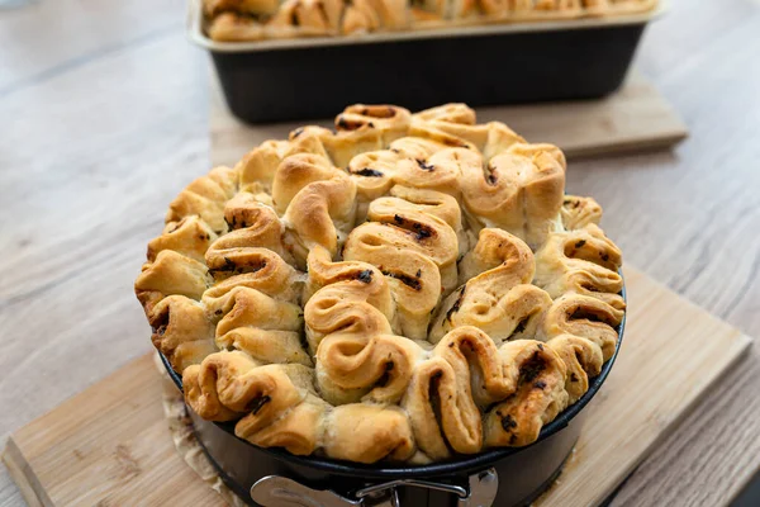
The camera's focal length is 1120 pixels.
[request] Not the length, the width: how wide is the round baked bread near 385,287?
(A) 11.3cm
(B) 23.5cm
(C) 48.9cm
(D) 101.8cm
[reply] (B) 23.5cm
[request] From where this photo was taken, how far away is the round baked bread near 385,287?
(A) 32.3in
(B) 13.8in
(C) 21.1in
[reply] (C) 21.1in
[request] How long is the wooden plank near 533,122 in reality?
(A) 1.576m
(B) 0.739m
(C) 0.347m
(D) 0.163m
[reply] (C) 0.347m
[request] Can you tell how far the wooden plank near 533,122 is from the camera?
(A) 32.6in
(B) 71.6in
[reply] (A) 32.6in
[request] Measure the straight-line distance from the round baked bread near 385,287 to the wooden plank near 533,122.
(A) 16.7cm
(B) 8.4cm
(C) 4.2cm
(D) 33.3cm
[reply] (D) 33.3cm
